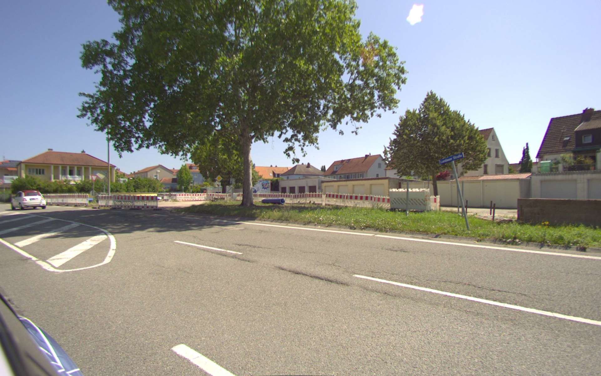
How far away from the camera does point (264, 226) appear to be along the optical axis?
12140 mm

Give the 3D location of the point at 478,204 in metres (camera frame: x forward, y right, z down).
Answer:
(27.55, 16.09, 1.48)

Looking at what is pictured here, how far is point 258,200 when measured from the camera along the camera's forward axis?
32.0 metres

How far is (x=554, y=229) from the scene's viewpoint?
829cm

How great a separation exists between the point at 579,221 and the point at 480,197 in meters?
19.6

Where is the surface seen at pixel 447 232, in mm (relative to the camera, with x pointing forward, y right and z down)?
(8905, 4313, 1256)

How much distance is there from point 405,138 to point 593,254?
663 inches

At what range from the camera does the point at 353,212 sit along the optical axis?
15.0 meters

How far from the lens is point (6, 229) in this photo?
1318 cm

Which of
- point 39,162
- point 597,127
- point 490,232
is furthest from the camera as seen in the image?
point 39,162

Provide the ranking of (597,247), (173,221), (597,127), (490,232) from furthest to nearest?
(597,127) > (173,221) > (490,232) > (597,247)

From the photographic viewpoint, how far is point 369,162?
74315 millimetres

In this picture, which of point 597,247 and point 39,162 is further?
point 39,162

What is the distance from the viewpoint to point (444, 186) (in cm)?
3040

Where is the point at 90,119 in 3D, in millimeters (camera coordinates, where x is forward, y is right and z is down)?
(19981, -13148, -4182)

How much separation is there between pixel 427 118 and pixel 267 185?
37.1 metres

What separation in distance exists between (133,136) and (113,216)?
6218mm

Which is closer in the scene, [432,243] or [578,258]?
[578,258]

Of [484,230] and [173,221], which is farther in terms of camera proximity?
[173,221]

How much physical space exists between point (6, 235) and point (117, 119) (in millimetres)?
8809

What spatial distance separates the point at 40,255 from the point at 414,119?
22451 mm

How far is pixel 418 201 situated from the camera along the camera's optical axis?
1496cm

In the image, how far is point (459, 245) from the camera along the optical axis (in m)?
7.33
